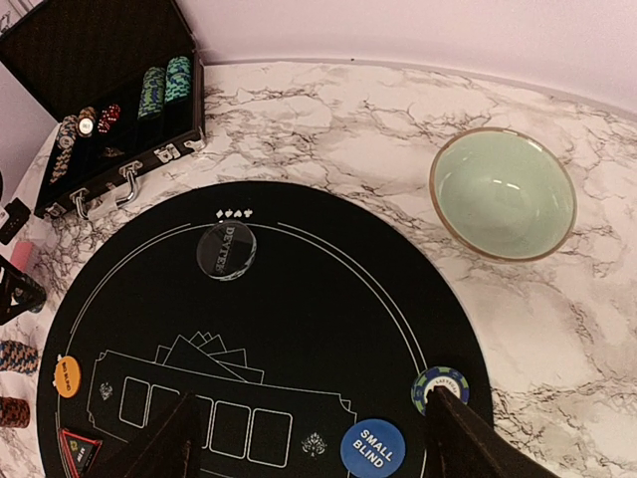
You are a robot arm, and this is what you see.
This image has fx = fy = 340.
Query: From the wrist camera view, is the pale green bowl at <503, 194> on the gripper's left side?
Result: no
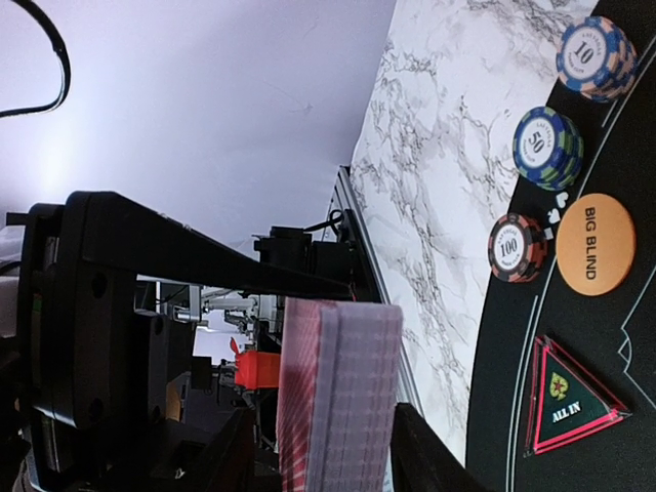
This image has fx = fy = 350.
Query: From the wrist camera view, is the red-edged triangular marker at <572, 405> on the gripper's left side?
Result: no
